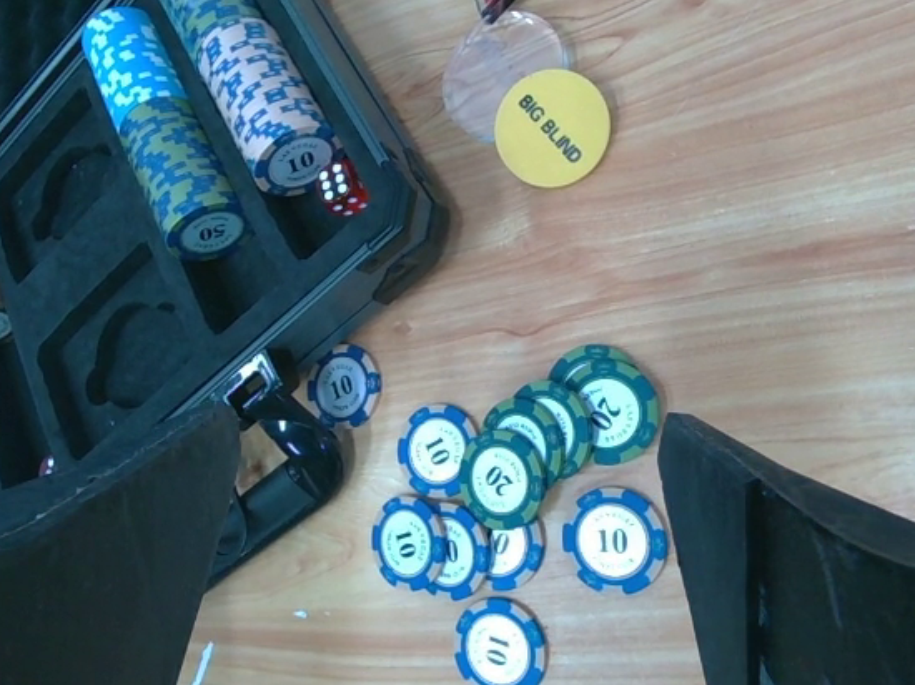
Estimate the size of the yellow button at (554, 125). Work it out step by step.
Actual size ≈ 4.8 cm
Opposite edges: (526, 182), (580, 74)
Size in the image = sqrt((580 - 526)^2 + (182 - 74)^2) = 121 px
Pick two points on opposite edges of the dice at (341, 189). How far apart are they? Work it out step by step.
Actual size ≈ 2.3 cm
Opposite edges: (329, 165), (354, 214)
Size in the image = sqrt((354 - 329)^2 + (214 - 165)^2) = 55 px
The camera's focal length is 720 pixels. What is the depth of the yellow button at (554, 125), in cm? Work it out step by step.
Distance from the camera = focal length * actual size / size in the image = 720 * 4.8 / 121 = 28.6 cm
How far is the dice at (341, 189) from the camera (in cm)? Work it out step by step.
Distance from the camera = focal length * actual size / size in the image = 720 * 2.3 / 55 = 30.1 cm
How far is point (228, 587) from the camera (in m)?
0.351
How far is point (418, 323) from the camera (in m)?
0.321
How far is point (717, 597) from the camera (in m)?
0.111
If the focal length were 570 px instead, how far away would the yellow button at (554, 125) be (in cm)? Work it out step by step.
Distance from the camera = focal length * actual size / size in the image = 570 * 4.8 / 121 = 22.6 cm
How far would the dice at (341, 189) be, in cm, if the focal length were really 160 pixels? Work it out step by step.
Distance from the camera = focal length * actual size / size in the image = 160 * 2.3 / 55 = 6.7 cm
